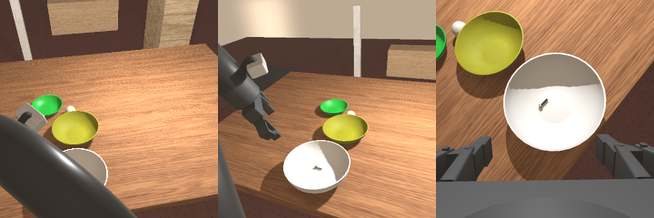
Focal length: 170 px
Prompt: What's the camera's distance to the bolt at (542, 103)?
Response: I'd estimate 37.4 cm.

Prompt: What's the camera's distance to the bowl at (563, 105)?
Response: I'd estimate 37.4 cm.

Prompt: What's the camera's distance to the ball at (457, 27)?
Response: I'd estimate 41.7 cm.

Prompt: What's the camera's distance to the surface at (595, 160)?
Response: I'd estimate 100.1 cm.

